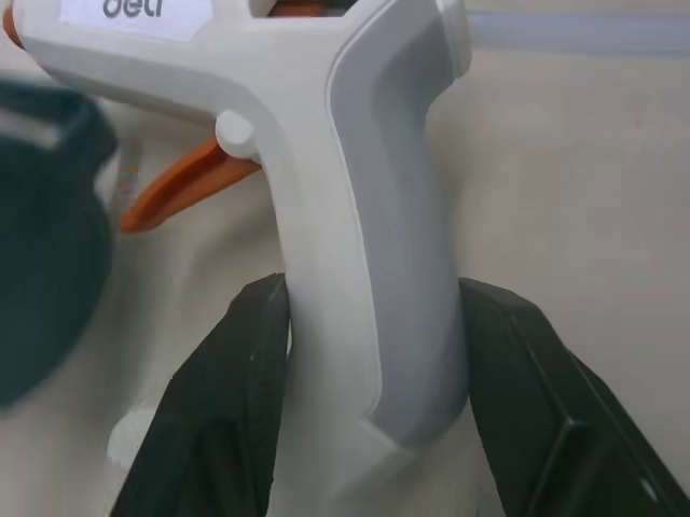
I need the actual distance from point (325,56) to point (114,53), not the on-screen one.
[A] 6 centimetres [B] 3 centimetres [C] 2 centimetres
[A] 6 centimetres

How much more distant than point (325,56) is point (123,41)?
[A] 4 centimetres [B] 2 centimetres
[B] 2 centimetres

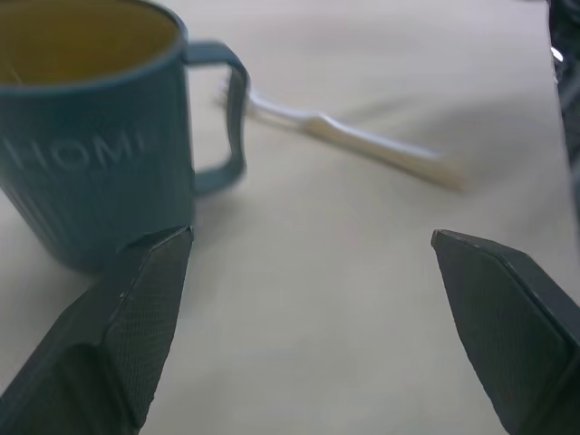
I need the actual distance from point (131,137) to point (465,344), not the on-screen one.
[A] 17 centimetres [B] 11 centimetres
[B] 11 centimetres

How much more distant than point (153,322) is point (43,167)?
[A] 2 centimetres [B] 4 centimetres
[B] 4 centimetres

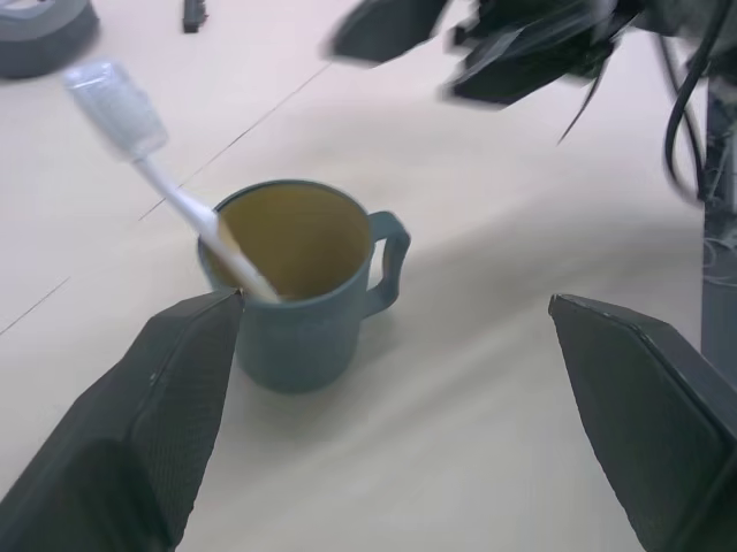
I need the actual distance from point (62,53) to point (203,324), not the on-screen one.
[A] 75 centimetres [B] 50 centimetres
[B] 50 centimetres

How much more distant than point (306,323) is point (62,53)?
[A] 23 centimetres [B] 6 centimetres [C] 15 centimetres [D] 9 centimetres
[A] 23 centimetres

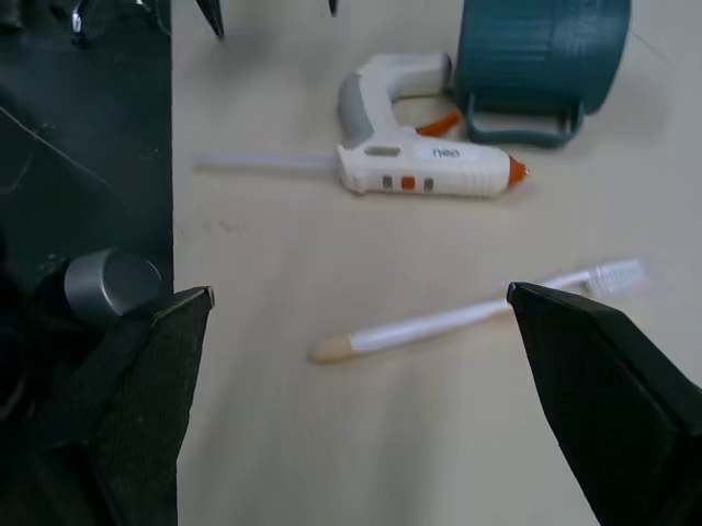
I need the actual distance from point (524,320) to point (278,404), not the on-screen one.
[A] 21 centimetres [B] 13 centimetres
[B] 13 centimetres

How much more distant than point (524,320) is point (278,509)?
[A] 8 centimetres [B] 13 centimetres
[A] 8 centimetres

